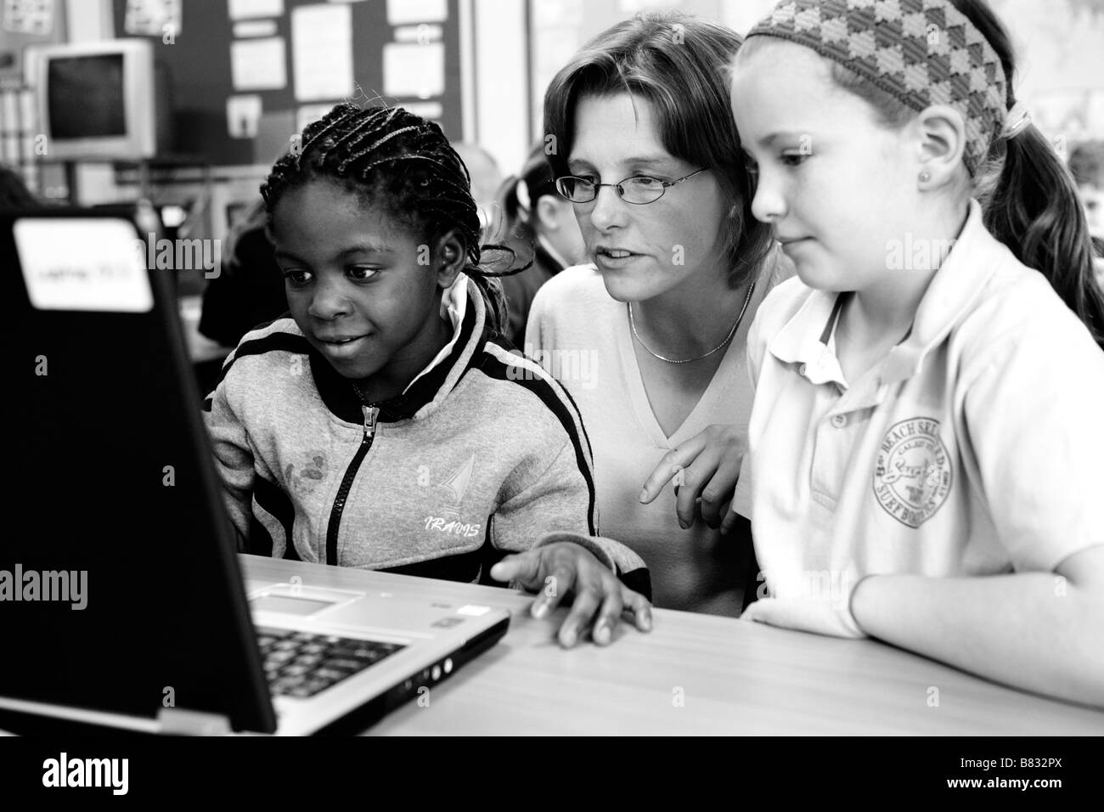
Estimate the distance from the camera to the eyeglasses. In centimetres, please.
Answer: 141 centimetres
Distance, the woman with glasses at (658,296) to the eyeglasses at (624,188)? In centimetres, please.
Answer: 16 centimetres
